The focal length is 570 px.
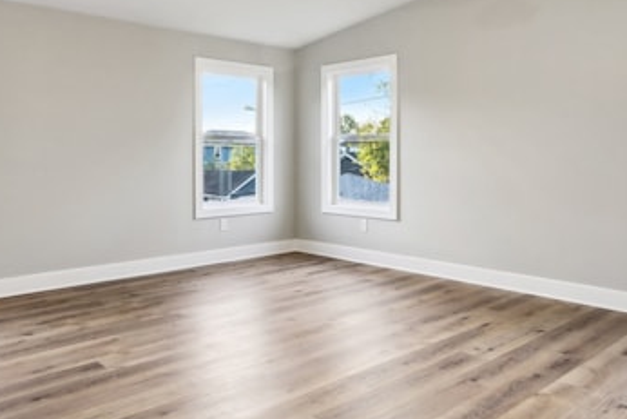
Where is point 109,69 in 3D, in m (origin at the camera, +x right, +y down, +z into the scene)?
(-1.90, -1.31, 5.17)

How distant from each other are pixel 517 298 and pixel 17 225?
4173 mm

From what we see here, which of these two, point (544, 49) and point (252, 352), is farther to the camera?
point (544, 49)

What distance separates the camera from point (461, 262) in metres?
5.39

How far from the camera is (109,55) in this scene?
516 cm

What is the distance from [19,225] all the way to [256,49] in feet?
10.2

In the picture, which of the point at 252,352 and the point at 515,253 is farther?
the point at 515,253

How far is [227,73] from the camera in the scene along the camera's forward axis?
242 inches

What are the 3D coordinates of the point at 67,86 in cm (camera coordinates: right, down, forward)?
(-218, -110, 491)

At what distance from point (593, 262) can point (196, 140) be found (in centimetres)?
381

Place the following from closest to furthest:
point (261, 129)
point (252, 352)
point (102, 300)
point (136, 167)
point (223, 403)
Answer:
point (223, 403)
point (252, 352)
point (102, 300)
point (136, 167)
point (261, 129)

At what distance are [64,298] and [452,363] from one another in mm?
3107

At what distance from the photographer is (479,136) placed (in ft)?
17.0

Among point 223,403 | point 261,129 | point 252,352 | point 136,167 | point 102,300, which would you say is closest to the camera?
point 223,403

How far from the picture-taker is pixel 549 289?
15.9 ft

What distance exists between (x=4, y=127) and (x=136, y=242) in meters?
1.60

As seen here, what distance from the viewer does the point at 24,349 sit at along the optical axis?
349 cm

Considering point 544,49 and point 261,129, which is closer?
point 544,49

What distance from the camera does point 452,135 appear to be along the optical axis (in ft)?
17.6

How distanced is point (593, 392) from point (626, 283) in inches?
69.1

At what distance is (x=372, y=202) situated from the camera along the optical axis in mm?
6205

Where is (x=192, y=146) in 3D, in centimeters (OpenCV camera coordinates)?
(-126, -67, 588)

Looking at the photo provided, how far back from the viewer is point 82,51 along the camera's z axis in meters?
4.97
